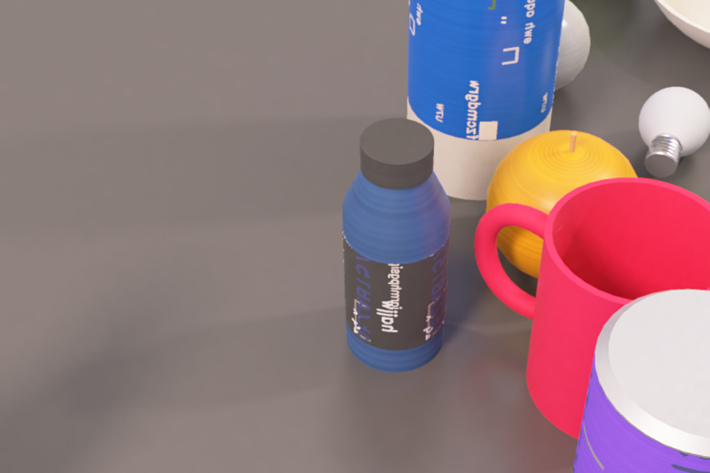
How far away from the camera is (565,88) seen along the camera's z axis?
694 mm

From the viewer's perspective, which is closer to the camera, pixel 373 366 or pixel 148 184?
pixel 373 366

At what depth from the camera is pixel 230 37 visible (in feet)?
2.422

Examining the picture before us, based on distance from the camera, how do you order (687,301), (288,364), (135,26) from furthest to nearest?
(135,26) > (288,364) > (687,301)

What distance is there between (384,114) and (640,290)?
0.204 m

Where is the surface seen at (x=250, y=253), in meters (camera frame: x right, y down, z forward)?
(-0.053, 0.009, 0.596)

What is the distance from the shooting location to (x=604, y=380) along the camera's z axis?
0.394 m

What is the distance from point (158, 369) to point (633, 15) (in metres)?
0.392

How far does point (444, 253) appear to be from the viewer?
502mm

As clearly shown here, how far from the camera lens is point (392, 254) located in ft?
1.597

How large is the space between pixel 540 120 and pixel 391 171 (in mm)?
161

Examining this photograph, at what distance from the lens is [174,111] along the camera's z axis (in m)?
0.683

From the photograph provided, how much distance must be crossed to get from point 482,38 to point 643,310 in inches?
7.42

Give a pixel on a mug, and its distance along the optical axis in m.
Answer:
[608, 254], 0.527 m

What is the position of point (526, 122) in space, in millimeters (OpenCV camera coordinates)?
(86, -57, 595)

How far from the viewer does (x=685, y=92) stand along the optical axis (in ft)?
2.056

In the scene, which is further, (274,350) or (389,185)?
(274,350)

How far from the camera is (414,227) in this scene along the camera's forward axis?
481 millimetres
